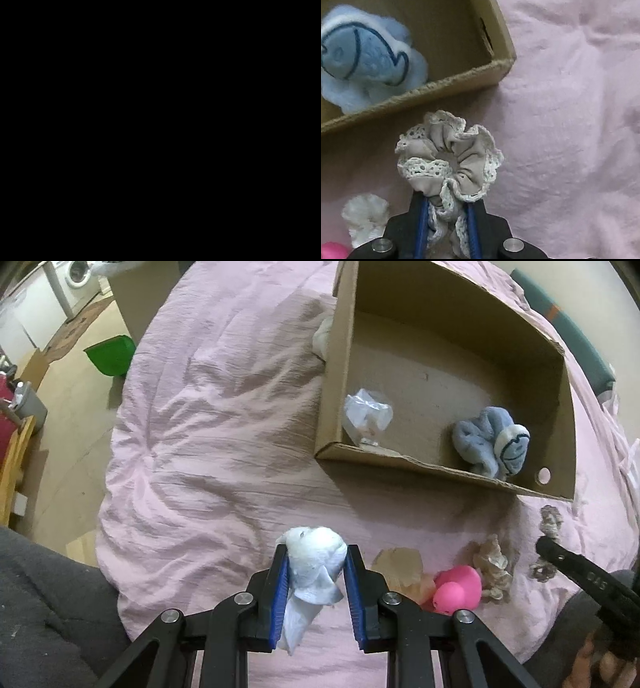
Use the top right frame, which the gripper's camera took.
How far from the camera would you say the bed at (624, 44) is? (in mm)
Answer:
189
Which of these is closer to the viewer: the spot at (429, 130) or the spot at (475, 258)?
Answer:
spot at (475, 258)
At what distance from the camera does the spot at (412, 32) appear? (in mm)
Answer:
201
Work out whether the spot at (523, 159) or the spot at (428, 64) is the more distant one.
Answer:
spot at (428, 64)
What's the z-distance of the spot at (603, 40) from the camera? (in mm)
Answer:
200
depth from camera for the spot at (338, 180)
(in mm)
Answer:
185
